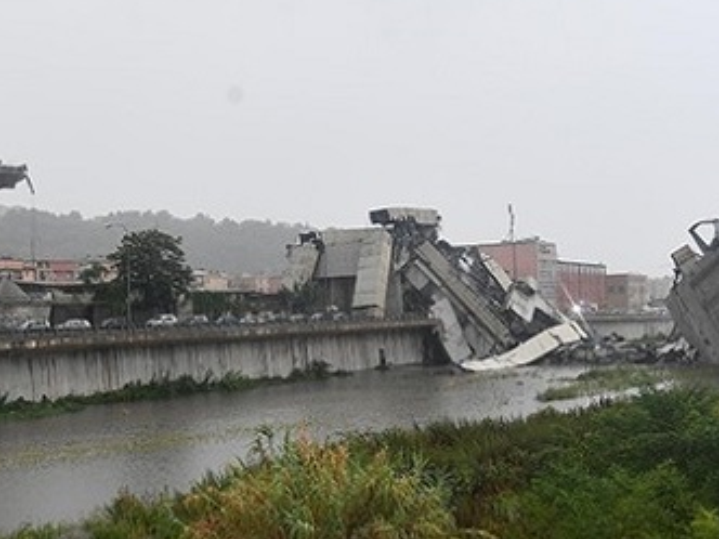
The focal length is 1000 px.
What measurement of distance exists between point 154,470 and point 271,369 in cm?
3324

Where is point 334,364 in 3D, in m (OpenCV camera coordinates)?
(-1.65, 6.14, 64.53)

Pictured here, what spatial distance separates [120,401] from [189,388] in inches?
199

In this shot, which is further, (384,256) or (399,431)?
(384,256)

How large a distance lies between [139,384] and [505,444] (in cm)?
3296

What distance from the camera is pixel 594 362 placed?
67.3 metres

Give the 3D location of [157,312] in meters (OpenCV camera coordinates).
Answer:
(-13.05, 2.81, 63.54)

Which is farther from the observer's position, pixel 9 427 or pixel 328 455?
pixel 9 427

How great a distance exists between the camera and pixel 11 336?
1714 inches

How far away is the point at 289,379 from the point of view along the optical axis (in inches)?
2353

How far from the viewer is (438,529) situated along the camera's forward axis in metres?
9.12

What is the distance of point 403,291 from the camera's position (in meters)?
78.2

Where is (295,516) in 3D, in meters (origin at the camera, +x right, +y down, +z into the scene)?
(-0.55, 2.11, 8.57)

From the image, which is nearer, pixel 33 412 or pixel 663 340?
pixel 33 412

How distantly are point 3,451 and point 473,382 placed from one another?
3118 cm

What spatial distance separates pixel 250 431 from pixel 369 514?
26.1 metres

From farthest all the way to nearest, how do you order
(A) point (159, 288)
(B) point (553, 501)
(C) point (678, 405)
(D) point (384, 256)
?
(D) point (384, 256) → (A) point (159, 288) → (C) point (678, 405) → (B) point (553, 501)

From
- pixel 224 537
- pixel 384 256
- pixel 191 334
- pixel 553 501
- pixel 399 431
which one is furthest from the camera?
pixel 384 256

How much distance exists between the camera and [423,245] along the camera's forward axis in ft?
256

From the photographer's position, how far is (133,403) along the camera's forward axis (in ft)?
154

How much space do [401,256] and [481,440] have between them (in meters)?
57.8

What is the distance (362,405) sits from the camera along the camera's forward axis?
143 feet

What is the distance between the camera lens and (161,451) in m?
29.7
